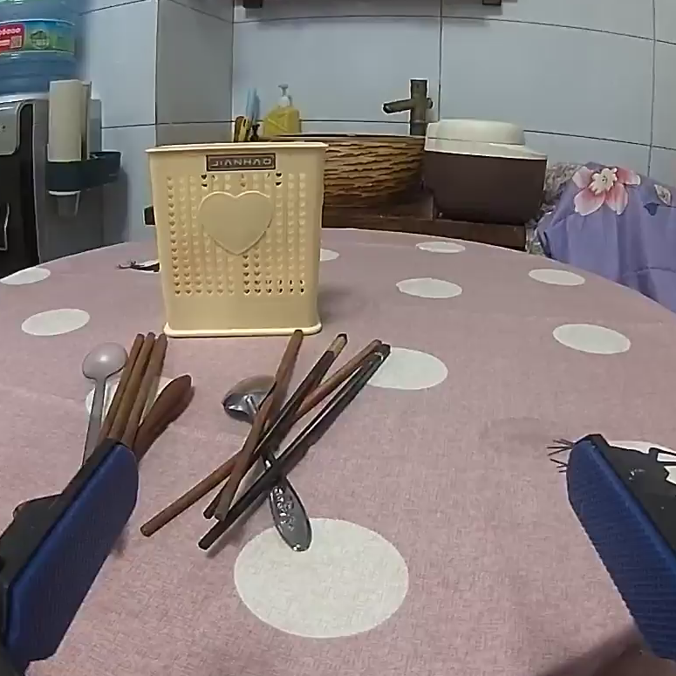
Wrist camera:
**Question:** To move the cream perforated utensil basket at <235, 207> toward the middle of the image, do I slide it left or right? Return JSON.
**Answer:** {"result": "right"}

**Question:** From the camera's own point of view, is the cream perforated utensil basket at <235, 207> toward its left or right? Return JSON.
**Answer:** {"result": "left"}

